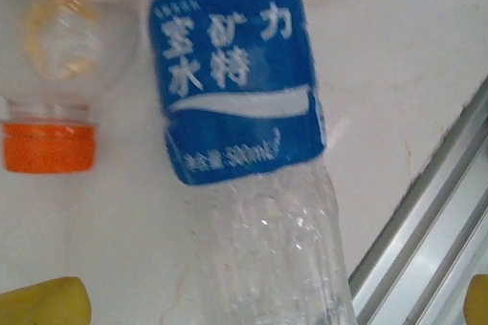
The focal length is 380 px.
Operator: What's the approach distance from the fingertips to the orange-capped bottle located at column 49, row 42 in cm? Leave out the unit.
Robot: 5.5
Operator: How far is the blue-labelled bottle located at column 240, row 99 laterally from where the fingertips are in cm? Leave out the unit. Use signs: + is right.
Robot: -1.2
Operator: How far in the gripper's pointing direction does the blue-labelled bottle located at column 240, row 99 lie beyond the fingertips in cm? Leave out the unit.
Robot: 5.2
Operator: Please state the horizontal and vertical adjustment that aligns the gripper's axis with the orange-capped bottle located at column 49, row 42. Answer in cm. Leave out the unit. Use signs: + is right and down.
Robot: (-7.3, -5.3)
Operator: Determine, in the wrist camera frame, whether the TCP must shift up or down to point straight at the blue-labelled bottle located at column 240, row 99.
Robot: up
